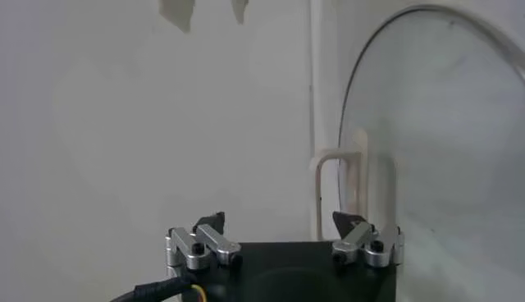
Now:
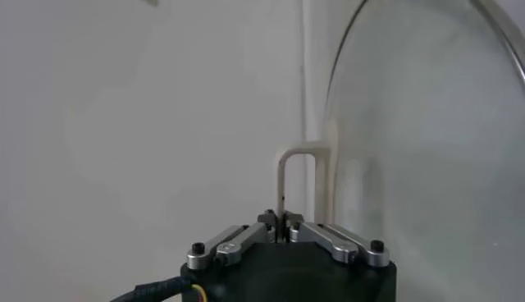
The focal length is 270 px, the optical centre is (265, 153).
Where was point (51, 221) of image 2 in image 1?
[63, 233]
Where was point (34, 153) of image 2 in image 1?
[51, 166]
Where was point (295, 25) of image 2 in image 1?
[305, 48]
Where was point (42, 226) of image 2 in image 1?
[54, 238]
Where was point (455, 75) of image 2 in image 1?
[465, 93]
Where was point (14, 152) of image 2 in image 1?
[33, 164]
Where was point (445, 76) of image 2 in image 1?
[456, 94]
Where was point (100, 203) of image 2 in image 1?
[112, 216]
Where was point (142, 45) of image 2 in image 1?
[161, 65]
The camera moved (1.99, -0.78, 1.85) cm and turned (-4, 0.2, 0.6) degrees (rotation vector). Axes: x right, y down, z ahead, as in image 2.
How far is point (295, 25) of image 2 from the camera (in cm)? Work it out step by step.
In image 1: (305, 48)
Lens distortion: small
With the camera's turn undone = (305, 48) rotated by (4, -0.2, -0.6) degrees = (304, 25)
Parallax in x = 304 - 295 = 9 px, too small to triangulate
Estimated depth ≈ 50.5 cm
